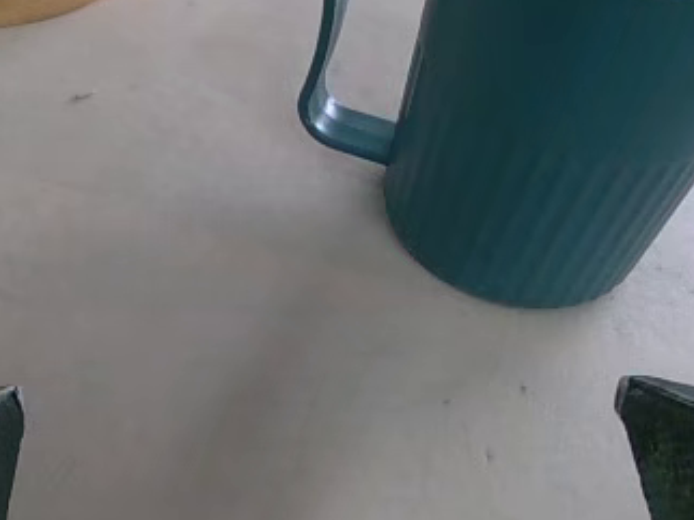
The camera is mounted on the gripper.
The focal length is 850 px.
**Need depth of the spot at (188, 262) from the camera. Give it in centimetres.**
about 21.4 centimetres

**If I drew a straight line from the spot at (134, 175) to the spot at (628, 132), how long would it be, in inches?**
about 4.9 inches

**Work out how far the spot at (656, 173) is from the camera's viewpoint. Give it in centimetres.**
about 19.1 centimetres

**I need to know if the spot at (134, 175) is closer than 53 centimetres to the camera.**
yep

